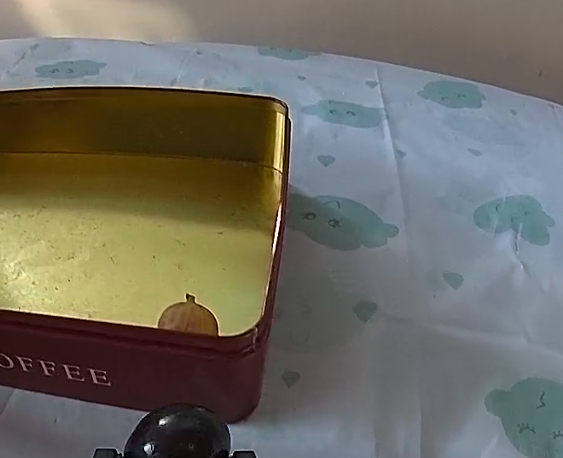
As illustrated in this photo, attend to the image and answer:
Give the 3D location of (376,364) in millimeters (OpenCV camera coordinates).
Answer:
(42, 56, 219)

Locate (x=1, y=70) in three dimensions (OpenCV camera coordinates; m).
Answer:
(-0.258, -0.165, 0.442)

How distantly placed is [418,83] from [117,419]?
39.4 cm

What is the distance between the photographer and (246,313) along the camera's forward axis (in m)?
0.23

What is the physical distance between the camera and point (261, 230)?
28.1cm

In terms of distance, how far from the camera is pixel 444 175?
13.53 inches

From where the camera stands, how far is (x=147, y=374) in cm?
17.5

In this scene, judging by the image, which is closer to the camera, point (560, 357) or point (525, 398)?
point (525, 398)

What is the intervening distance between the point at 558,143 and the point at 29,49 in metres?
0.51

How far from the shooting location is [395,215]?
0.991 ft

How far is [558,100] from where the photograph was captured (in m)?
0.57

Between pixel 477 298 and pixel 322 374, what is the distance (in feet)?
0.32

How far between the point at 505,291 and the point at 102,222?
221 mm

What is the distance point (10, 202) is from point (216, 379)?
0.19m

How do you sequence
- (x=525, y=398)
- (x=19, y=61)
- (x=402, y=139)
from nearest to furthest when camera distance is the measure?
1. (x=525, y=398)
2. (x=402, y=139)
3. (x=19, y=61)

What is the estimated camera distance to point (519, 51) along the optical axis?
55.1cm

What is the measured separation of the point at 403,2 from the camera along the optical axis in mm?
547

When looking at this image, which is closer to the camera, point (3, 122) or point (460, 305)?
point (460, 305)

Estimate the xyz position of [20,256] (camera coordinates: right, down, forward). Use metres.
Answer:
(-0.135, 0.011, 0.251)

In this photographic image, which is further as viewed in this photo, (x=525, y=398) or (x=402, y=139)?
(x=402, y=139)

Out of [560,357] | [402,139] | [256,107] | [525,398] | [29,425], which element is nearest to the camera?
[29,425]

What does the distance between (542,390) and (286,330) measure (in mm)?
126

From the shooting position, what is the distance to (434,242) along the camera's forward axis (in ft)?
0.94
